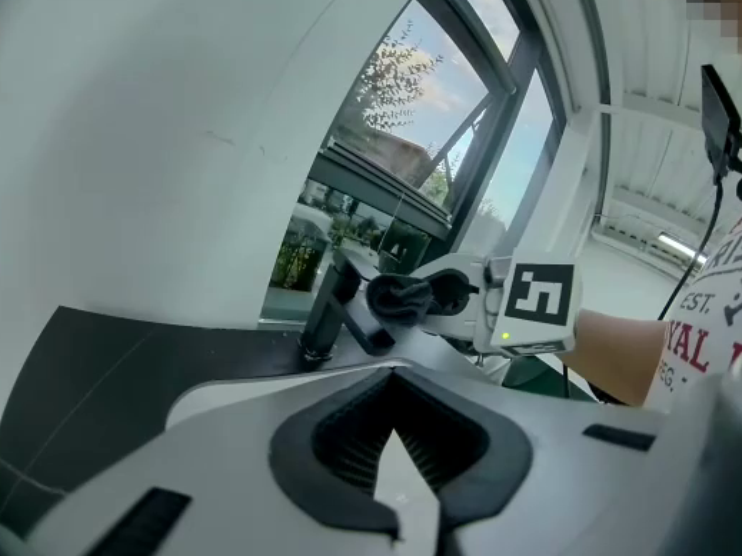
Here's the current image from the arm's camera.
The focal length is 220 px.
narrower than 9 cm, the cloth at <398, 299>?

Yes.

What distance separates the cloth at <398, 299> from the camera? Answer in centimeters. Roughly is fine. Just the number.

21

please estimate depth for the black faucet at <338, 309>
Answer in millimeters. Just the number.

290

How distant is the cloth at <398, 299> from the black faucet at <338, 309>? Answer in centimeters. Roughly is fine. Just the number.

12

